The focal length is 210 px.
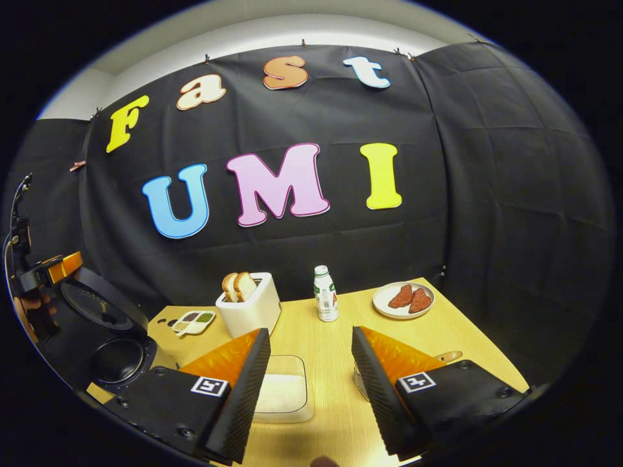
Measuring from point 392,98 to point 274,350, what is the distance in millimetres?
1294

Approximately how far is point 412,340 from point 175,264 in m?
0.95

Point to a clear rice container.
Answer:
(281, 393)

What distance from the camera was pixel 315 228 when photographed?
2.779 ft

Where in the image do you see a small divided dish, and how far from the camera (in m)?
(191, 320), 0.638 m

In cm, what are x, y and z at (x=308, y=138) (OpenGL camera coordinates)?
(-1.0, 44.3, -77.7)

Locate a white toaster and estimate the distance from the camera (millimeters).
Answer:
[249,306], 507 millimeters

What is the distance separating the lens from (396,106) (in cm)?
79.1

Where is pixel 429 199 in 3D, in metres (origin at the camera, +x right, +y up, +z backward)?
(0.578, 0.192, -0.898)

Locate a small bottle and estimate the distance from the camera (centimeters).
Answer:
(324, 302), 60.0 centimeters

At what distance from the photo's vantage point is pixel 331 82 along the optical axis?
0.73 m

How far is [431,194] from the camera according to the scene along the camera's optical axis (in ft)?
2.94

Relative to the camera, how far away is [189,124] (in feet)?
2.23

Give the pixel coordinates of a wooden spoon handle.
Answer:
[448,356]

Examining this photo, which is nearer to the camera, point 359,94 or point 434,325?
point 434,325

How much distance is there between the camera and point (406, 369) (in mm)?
76

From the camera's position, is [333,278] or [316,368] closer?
[316,368]

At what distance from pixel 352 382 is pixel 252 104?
1125 millimetres

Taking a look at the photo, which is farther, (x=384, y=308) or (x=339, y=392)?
(x=384, y=308)

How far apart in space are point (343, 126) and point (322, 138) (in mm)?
118

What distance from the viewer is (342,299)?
0.74m

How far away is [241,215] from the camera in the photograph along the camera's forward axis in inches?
31.26

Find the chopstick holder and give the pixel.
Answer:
(359, 384)
